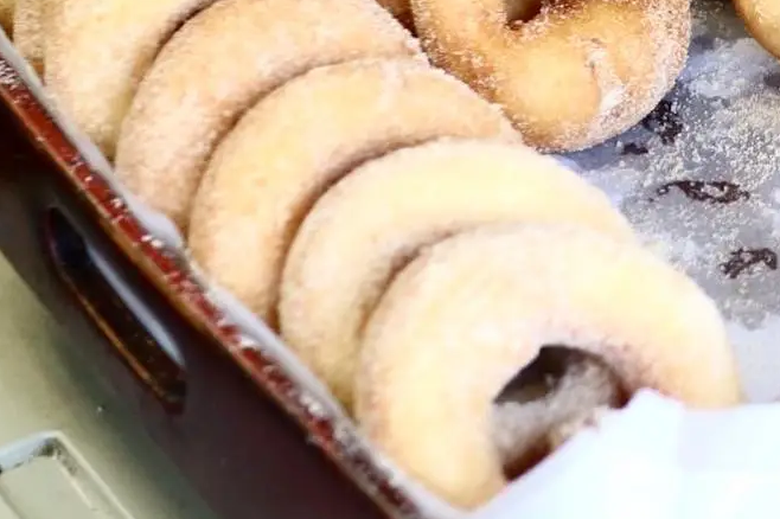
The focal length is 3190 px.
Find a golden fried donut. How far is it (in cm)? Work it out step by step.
Location: (517, 338)
Edges: (356, 396), (711, 303)
Span in pixels = √((711 − 356)² + (396 − 303)²) = 367 px
Real span ≈ 8.5 cm
Distance from the camera = focal length × real span / span in pixels = 3190 × 8.5 / 367 = 73.9 cm
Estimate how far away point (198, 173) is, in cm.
78.6
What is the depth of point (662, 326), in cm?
74.9
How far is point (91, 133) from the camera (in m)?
0.80
